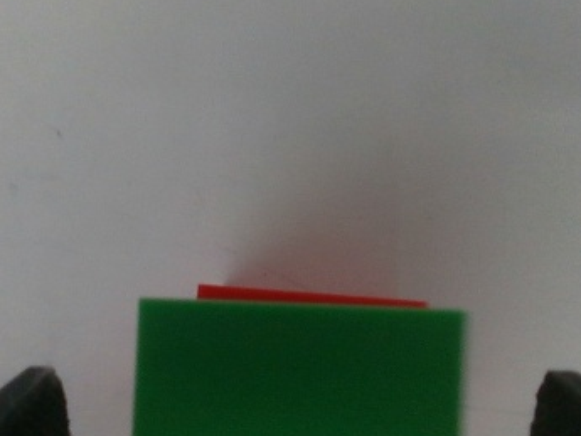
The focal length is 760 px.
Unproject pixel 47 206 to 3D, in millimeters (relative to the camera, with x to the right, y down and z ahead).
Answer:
(-70, -3, 216)

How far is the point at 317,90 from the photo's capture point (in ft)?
0.723

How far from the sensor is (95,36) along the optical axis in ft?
0.729

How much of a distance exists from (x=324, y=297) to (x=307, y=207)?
26 mm

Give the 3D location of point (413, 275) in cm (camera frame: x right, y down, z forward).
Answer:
(3.4, 1.6, 21.4)

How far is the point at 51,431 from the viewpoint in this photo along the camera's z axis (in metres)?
0.110

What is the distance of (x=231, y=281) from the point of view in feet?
0.702

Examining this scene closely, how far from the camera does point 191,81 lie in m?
0.221

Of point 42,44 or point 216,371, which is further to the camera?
point 42,44

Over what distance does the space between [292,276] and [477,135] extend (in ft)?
0.215

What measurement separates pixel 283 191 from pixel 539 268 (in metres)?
0.074

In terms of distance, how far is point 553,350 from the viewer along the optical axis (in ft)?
0.693

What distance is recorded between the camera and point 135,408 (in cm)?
11.6

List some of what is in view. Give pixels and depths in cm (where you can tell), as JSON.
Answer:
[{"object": "red cube", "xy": [305, 297]}, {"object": "green cube", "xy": [297, 408], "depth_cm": 11.8}]

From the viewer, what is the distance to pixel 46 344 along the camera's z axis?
21.1 centimetres

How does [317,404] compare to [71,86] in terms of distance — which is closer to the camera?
[317,404]

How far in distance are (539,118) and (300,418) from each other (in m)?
0.136
